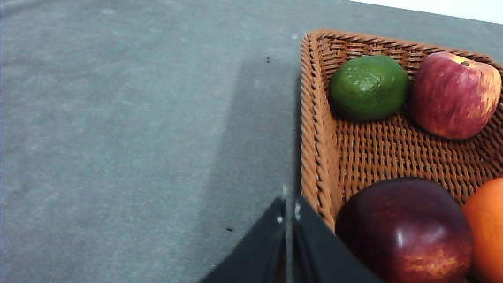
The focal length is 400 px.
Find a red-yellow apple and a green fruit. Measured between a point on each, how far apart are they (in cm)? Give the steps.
Red-yellow apple: at (455, 92), depth ≈ 32.6 cm
Green fruit: at (369, 85), depth ≈ 33.3 cm
Gap in the image plane ≈ 6.9 cm
Depth gap = 33.3 - 32.6 = 0.7 cm
Straight-line distance = sqrt(gap in the image plane^2 + depth gap^2) = sqrt(6.9^2 + 0.7^2) = 6.9 cm
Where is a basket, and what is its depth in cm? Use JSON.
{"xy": [347, 156], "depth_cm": 32.1}
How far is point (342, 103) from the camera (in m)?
0.340
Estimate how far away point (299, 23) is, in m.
0.589
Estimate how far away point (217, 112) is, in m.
0.366
